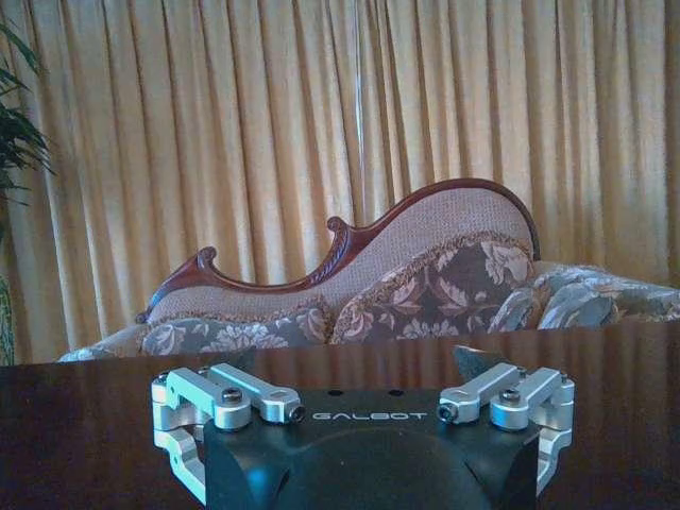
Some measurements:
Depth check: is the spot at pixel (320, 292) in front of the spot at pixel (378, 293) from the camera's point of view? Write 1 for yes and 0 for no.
0
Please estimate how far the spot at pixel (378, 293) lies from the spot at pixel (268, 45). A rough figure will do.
1.5m
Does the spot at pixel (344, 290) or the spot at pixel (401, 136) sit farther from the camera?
The spot at pixel (401, 136)
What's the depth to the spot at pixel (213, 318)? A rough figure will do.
1.6m
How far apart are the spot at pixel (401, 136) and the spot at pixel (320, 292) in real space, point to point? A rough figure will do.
1.0m
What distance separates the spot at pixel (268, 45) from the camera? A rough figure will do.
2.2m
